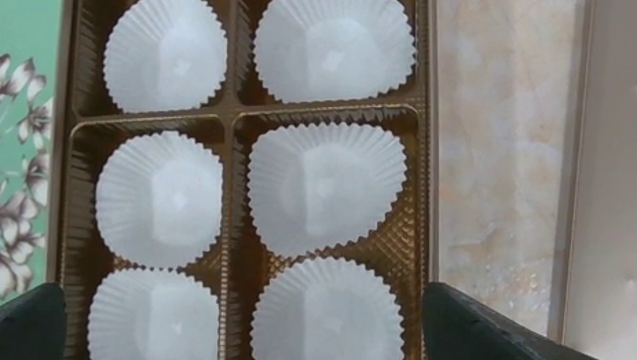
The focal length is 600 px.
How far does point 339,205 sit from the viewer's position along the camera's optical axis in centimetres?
33.0

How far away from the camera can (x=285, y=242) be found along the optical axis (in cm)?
31.5

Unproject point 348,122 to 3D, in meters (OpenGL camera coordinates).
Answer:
(0.014, 0.029, -0.309)

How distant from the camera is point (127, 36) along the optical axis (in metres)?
0.353

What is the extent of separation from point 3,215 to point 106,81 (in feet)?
0.390

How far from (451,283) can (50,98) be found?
0.277 metres

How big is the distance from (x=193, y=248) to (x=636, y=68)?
9.72 inches

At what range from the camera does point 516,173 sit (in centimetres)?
32.0

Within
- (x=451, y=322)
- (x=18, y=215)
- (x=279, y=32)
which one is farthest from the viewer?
(x=18, y=215)

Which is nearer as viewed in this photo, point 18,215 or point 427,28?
point 427,28

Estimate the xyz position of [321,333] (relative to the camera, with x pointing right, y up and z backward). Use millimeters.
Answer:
(1, -83, -321)

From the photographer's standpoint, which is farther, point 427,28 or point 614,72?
point 614,72

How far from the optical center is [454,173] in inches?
12.84

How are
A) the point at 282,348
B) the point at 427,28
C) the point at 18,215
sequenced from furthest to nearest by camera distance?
the point at 18,215 → the point at 282,348 → the point at 427,28

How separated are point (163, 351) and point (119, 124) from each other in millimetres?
130

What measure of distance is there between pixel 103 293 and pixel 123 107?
10.8 cm

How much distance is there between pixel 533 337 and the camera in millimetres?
110

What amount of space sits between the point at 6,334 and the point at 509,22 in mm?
301

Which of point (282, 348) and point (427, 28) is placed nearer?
point (427, 28)

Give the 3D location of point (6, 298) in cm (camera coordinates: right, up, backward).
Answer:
(-20.3, -7.7, -36.3)

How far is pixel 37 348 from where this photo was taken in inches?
4.73

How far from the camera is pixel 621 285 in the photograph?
30.1 cm

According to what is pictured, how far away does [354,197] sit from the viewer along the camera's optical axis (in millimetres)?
328
